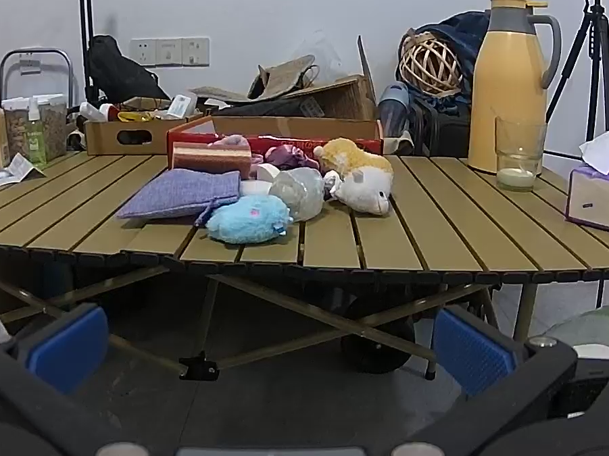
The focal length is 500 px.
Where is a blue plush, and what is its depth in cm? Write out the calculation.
Position in the image: (249, 219)
Edges: (203, 226), (289, 214)
Size in the image = √((289 − 203)² + (226 − 214)²) = 87 px
Real size ≈ 9.1 cm
Depth = focal length × real size ÷ size in the image = 500 × 9.1 ÷ 87 = 52.3 cm
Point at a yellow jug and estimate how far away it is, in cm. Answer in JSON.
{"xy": [508, 86], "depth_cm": 77.0}
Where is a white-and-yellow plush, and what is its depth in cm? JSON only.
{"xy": [359, 177], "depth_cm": 59.6}
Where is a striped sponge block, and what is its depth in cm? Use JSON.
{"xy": [212, 160], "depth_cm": 62.2}
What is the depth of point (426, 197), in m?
0.688
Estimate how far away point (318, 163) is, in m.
0.674
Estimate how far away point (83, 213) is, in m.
0.615
